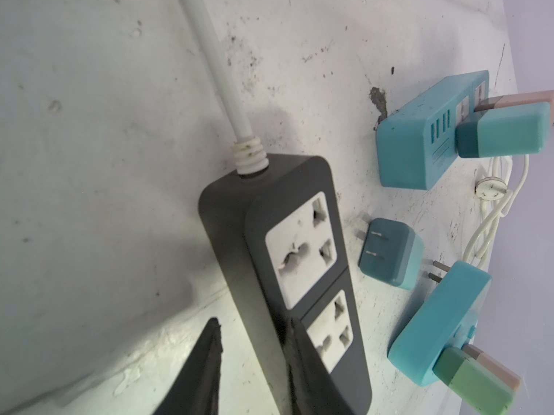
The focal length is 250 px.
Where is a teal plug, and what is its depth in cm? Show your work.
Location: (392, 249)
Endpoints: (384, 282), (401, 222)
Span in the image = sqrt((401 - 384)^2 + (282 - 222)^2) = 62 px
Actual span: about 4.2 cm
Depth = focal length * actual span / span in the image = 250 * 4.2 / 62 = 16.9 cm
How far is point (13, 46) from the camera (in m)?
0.065
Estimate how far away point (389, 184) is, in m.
0.190
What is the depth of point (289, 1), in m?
0.118
